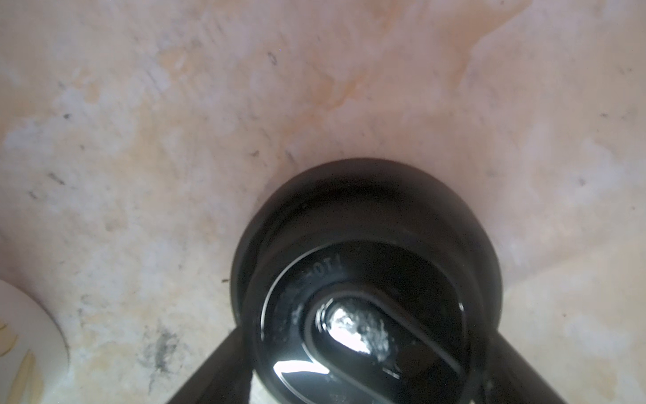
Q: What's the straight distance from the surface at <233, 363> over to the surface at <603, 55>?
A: 129 millimetres
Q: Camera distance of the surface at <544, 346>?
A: 107 millimetres
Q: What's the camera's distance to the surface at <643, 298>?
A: 94 millimetres
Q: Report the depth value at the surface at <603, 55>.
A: 72 millimetres
